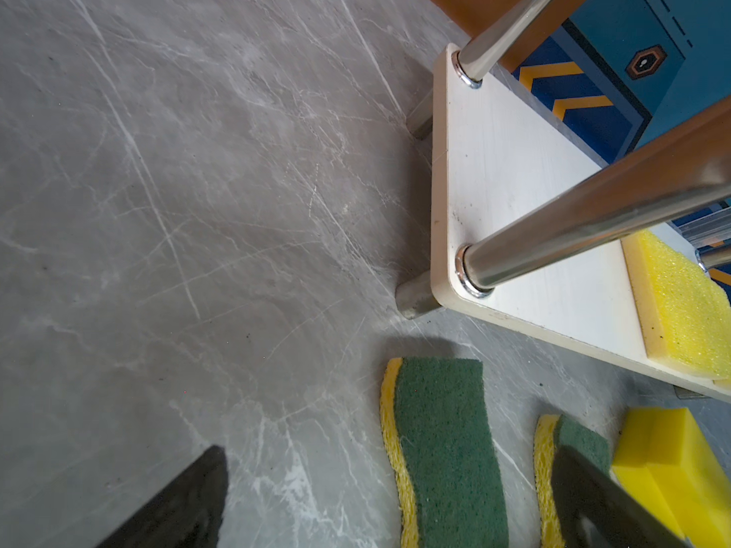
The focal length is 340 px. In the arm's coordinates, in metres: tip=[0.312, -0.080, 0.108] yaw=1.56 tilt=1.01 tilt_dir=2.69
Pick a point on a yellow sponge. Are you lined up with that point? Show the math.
Yellow sponge: pixel (665, 466)
Where the gripper would land, going straight down: (278, 454)
Gap right in the picture ≈ 0.316 m
Gap up in the picture ≈ -0.019 m
Picture right, in the arm's axes = (cos(yaw), sin(yaw)) = (cos(1.56), sin(1.56)) = (0.011, 1.000)
Picture up, in the arm's axes = (-sin(yaw), cos(yaw)) = (-1.000, 0.011)
Move = gap right × picture right + gap up × picture up = 0.316 × (0.011, 1.000) + (-0.019) × (-1.000, 0.011) = (0.022, 0.316) m
Goal = tip + move = (0.312, -0.080) + (0.022, 0.316) = (0.334, 0.236) m
Length of the move = √(0.022² + 0.316²) = 0.317 m
Lined up (within 0.02 m)? 0.317 ≥ 0.02, so no
